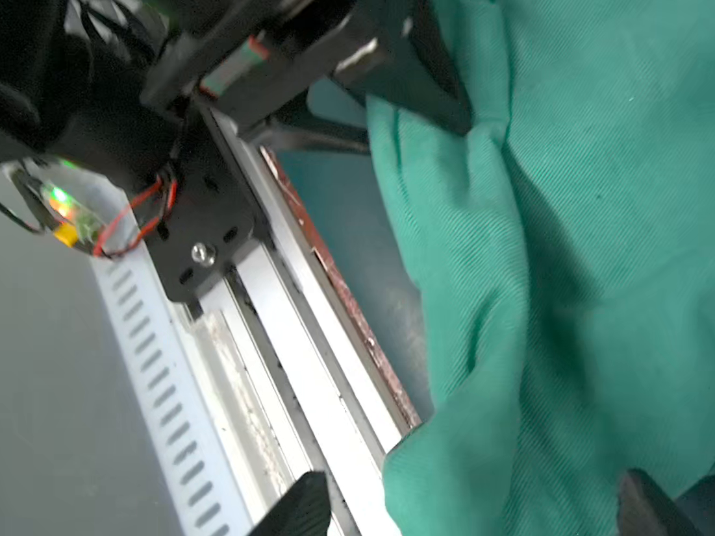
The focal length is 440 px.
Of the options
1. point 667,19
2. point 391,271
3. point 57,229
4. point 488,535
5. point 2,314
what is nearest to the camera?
point 488,535

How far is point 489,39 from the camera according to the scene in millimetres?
187

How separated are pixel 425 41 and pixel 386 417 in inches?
6.16

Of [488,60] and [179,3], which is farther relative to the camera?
[488,60]

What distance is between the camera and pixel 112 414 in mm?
296

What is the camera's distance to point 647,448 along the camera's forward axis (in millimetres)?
140

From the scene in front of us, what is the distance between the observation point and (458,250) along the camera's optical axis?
163 millimetres

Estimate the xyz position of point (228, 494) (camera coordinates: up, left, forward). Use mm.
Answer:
(-109, 63, 248)

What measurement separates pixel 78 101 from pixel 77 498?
0.207m

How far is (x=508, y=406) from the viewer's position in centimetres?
14.0

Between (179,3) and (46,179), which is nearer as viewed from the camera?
(179,3)

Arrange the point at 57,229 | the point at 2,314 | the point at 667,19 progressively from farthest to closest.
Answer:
the point at 2,314 > the point at 57,229 > the point at 667,19

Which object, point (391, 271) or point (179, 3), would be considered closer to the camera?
point (179, 3)

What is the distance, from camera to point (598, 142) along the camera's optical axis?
16.5cm

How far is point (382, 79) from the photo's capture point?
0.499 ft

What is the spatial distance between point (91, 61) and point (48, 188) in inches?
5.07

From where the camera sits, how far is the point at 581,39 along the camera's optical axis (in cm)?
17.5

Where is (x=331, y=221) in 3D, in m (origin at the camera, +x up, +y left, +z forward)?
(0.024, 0.011, 0.249)

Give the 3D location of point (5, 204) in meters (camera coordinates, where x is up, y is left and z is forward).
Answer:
(0.044, 0.245, 0.378)

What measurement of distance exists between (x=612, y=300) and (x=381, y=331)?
111mm

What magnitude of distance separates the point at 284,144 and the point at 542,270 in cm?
11.8

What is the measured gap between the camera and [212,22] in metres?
0.139

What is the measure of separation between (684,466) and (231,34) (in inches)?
7.79
